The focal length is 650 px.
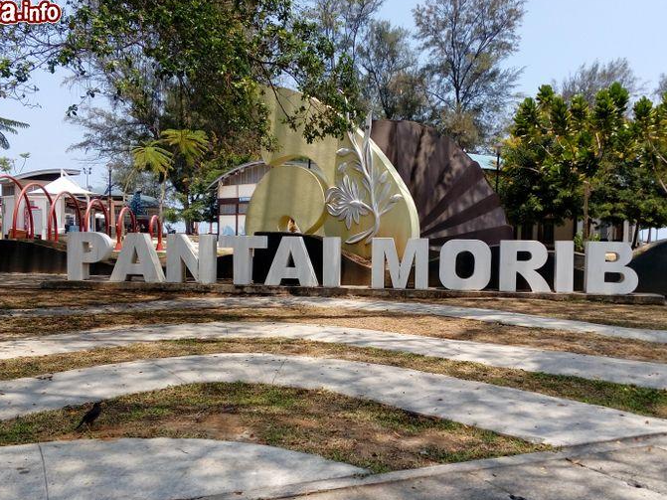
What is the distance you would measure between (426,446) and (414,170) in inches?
527

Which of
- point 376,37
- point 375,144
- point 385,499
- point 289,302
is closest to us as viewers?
point 385,499

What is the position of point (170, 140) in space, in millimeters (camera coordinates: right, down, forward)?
(-7958, -5347, 32140)

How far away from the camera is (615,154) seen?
99.6ft

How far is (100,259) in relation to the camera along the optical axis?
14472mm

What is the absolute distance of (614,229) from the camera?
149 feet

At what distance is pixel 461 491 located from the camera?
3582 mm

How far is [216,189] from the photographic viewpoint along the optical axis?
2228 inches

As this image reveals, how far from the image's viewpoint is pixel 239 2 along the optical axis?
37.6ft

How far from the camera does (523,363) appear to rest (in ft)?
23.6

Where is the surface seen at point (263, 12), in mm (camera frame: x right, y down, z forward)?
(-1222, -4189, 11559)

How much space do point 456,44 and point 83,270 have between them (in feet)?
114

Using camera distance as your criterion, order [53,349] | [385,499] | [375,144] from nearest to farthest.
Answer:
1. [385,499]
2. [53,349]
3. [375,144]

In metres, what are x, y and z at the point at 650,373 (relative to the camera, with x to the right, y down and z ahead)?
(3.41, 1.33, 6.88)

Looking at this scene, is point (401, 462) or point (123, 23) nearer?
point (401, 462)

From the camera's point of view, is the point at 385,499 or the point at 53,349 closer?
the point at 385,499

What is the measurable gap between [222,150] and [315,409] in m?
19.0

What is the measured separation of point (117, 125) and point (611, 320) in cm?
4274

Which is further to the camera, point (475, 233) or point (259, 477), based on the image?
point (475, 233)

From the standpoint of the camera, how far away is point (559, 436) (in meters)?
4.66

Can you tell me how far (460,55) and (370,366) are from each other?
40198mm

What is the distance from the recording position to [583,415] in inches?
206

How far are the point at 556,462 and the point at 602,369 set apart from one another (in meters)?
3.25
